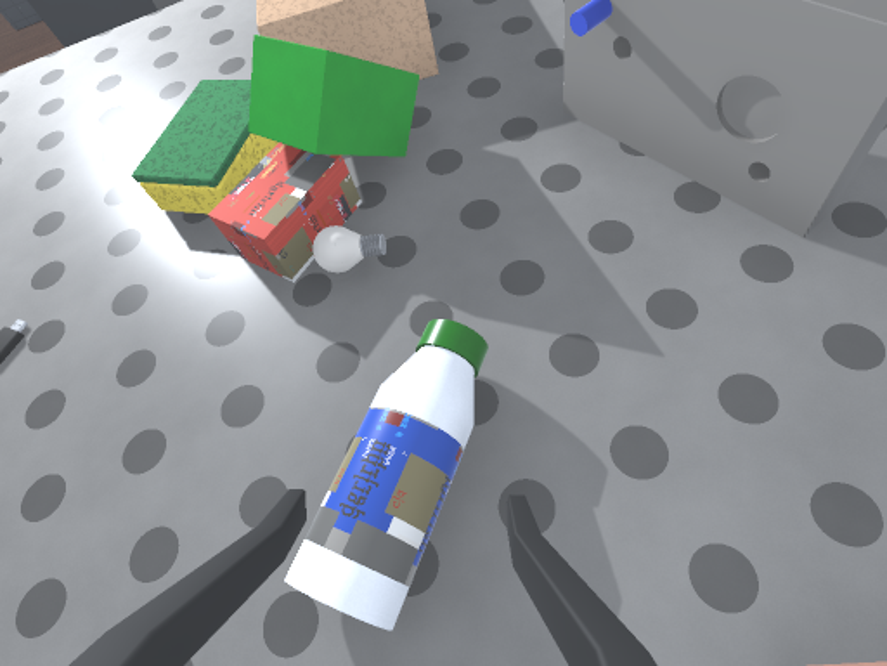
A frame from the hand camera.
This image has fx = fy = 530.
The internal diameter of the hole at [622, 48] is 0.5 inches.
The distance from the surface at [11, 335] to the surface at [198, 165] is 5.9 inches.
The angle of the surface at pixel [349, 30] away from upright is 0°.
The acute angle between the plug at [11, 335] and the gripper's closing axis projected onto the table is 69°.
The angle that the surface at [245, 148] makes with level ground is 87°.
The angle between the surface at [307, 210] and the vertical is 0°.
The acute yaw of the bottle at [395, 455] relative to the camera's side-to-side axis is 67°.
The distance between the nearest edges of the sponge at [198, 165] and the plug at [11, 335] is 4.1 inches.
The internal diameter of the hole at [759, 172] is 0.4 inches.
